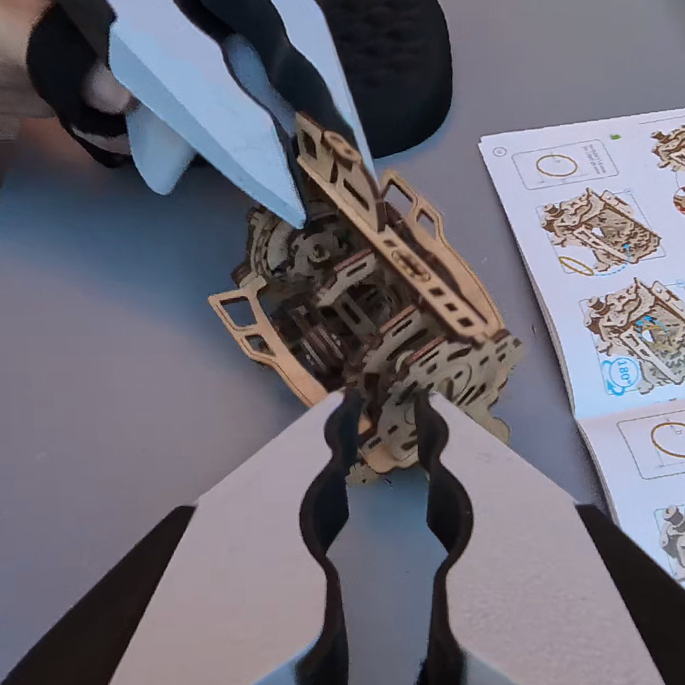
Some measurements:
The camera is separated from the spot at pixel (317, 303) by 18cm.
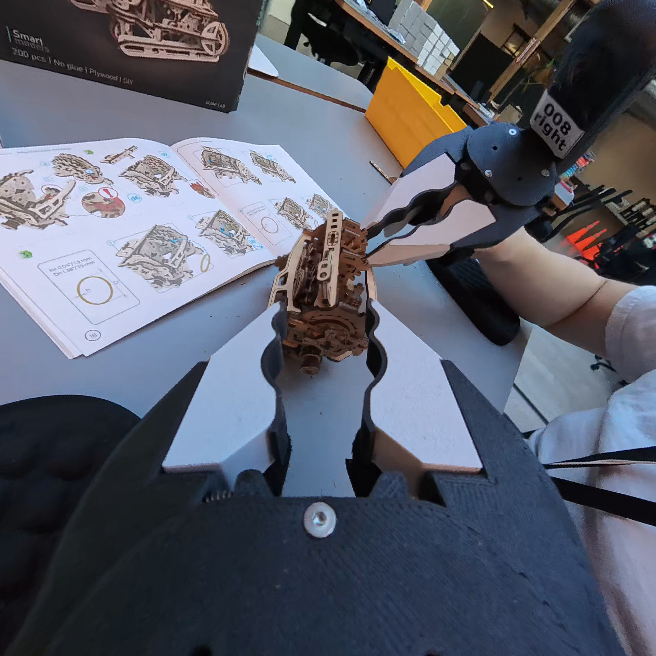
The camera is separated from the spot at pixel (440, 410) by 8cm.
